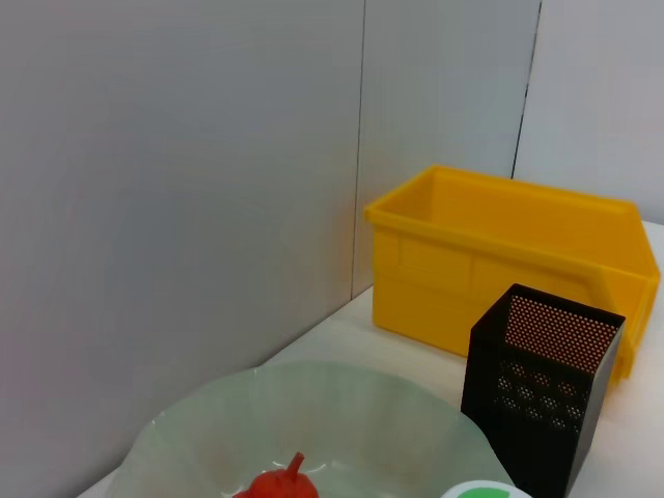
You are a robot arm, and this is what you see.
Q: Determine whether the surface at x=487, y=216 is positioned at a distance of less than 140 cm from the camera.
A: yes
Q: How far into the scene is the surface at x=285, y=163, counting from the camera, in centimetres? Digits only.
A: 47.1
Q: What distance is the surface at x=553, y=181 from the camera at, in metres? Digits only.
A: 0.869
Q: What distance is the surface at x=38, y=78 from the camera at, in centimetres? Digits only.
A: 30.0
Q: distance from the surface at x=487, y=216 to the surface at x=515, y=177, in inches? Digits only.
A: 13.1
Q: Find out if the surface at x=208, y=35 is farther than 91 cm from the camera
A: no
